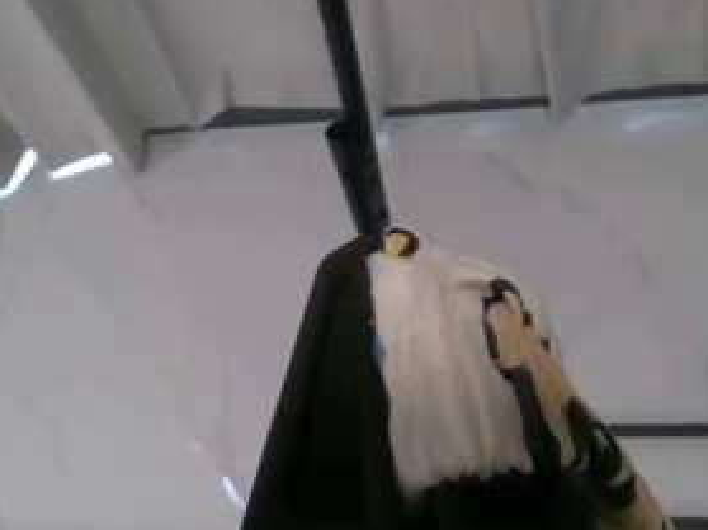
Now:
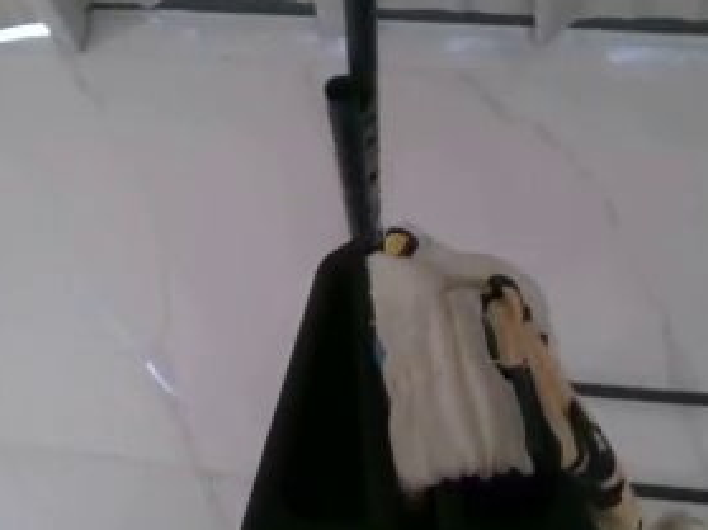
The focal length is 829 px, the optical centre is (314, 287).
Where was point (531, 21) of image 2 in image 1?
[546, 101]
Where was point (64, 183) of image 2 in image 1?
[129, 289]
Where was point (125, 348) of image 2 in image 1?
[191, 431]
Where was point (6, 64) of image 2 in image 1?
[74, 193]
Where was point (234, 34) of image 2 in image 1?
[275, 143]
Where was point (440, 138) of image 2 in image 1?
[470, 213]
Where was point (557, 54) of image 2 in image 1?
[575, 128]
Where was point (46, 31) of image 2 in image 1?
[108, 159]
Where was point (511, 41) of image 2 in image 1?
[530, 121]
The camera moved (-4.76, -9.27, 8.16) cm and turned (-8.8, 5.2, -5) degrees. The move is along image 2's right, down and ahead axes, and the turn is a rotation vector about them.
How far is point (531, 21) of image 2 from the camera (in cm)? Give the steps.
Match in image 1: (546, 101)
Lens distortion: small
Without the rotation = (546, 101) rotated by (8.8, -5.2, 5) degrees = (496, -14)
Shift in x = 496 - 531 = -35 px
Pixels from centre = 496 - 314 = 182 px
Depth = (focal length * move right - pixels from centre * move ahead) / shift = (829 * (-4.76) - 182 * 8.16) / (-35) = (-3946.04 - 1485.12) / (-35) = -5431.16 / (-35) = 155.2 cm
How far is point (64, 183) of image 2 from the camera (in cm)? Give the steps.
Match in image 1: (129, 289)
Lens distortion: small
Without the rotation = (129, 289) rotated by (8.8, -5.2, 5) degrees = (51, 139)
Shift in y = 139 - 183 = -44 px
Pixels from centre = 139 - 287 = -148 px
Depth = (focal length * move down - pixels from centre * move ahead) / shift = (829 * (-9.27) - (-148) * 8.16) / (-44) = (-7684.83 - (-1207.68)) / (-44) = -6477.15 / (-44) = 147.2 cm
